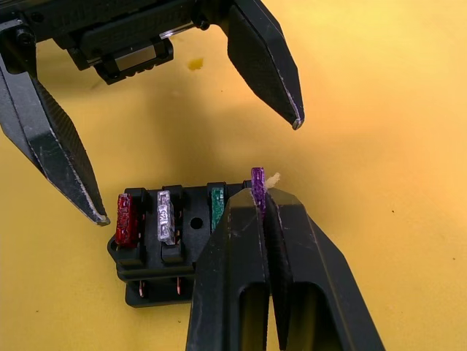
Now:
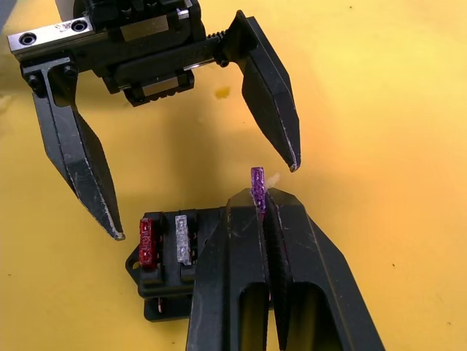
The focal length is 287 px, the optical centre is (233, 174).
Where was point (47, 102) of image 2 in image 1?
[2, 75]
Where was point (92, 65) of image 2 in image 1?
[51, 32]
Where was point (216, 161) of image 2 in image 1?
[199, 133]
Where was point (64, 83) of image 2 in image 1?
[20, 53]
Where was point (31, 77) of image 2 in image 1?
out of view
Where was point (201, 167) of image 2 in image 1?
[185, 142]
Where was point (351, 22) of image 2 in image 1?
out of view
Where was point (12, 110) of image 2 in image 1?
out of view
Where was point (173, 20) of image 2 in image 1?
out of view
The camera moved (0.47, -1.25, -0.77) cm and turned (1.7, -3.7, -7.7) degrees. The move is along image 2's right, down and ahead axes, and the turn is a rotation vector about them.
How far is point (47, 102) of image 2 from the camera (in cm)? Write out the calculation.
Match in image 1: (2, 75)
Lens distortion: small
Without the rotation = (2, 75) rotated by (-1.7, 3.7, 7.7) degrees = (47, 62)
Disparity in y = 62 − 102 = -40 px
Pixels from centre = 62 − 174 = -112 px
Depth = (focal length × move down − pixels from centre × move ahead) / disparity = (287 × (-1.25) − (-112) × (-0.77)) / (-40) = (-358.75 − 86.24) / (-40) = -444.99 / (-40) = 11.1 cm
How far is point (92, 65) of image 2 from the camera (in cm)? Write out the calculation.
Match in image 1: (51, 32)
Lens distortion: small
Without the rotation = (51, 32) rotated by (-1.7, 3.7, 7.7) degrees = (97, 27)
Disparity in y = 27 − 65 = -38 px
Pixels from centre = 27 − 174 = -147 px
Depth = (focal length × move down − pixels from centre × move ahead) / disparity = (287 × (-1.25) − (-147) × (-0.77)) / (-38) = (-358.75 − 113.19) / (-38) = -471.94 / (-38) = 12.4 cm
